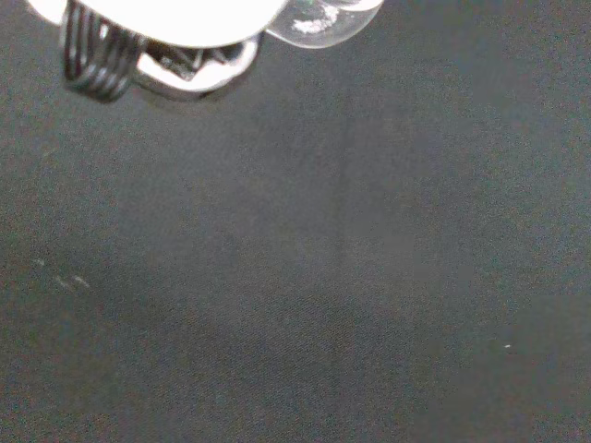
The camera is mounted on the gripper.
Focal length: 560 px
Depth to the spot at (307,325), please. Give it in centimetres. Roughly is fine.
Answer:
22
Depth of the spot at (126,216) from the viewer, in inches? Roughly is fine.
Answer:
8
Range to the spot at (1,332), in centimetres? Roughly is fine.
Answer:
18
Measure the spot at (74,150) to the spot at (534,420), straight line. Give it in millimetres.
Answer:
219
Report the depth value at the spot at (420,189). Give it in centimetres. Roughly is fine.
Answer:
27
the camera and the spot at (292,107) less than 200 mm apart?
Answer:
Nope
